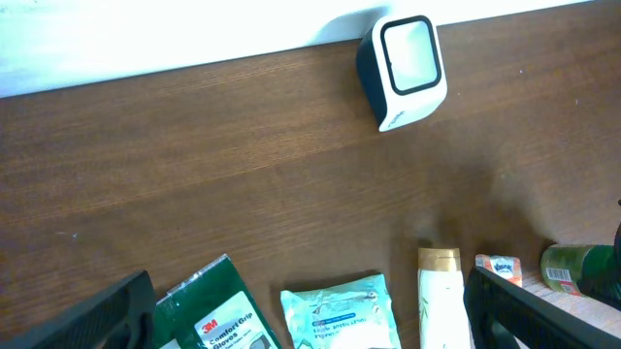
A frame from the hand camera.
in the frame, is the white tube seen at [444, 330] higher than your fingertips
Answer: no
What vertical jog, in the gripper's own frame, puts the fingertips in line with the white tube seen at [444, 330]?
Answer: down: 24.3cm
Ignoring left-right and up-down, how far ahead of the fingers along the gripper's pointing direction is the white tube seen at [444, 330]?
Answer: 17.1cm
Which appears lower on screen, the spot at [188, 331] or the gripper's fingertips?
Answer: the spot at [188, 331]
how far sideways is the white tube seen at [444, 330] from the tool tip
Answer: right: 15.2cm
